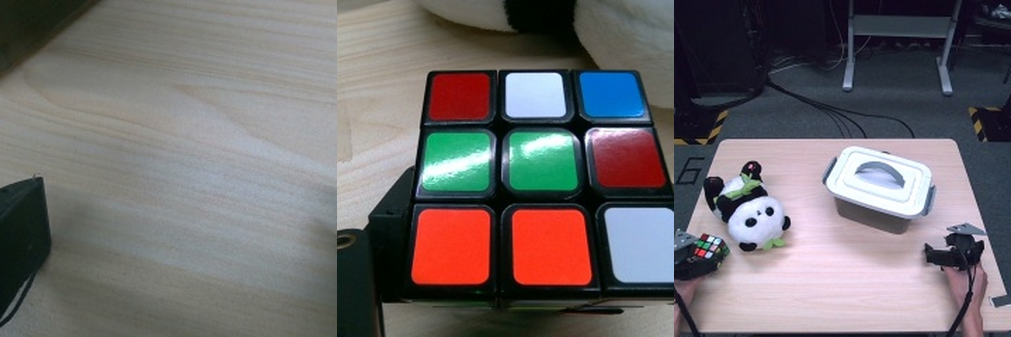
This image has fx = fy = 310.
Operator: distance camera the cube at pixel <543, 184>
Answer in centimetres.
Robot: The depth of the cube at pixel <543, 184> is 6.2cm.
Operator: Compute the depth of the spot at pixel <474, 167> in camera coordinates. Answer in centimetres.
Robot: From the lens, the spot at pixel <474, 167> is about 6.3cm away.
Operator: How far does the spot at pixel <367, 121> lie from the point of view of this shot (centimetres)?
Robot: The spot at pixel <367, 121> appears at a camera distance of 14.0cm.
